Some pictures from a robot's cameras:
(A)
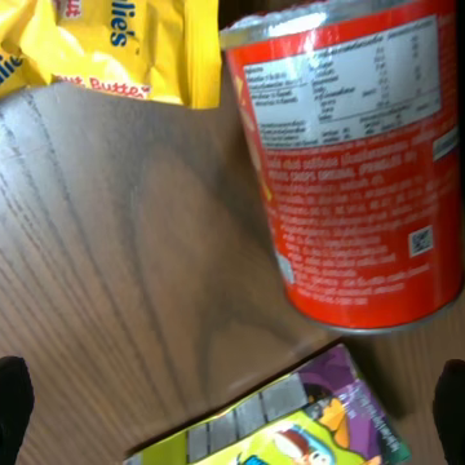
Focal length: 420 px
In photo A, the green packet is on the right.
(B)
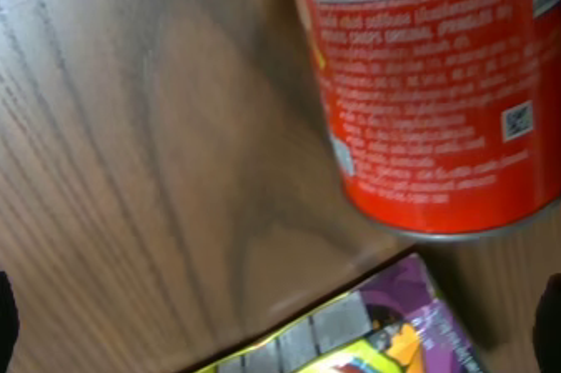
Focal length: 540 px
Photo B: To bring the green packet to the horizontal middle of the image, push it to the left.
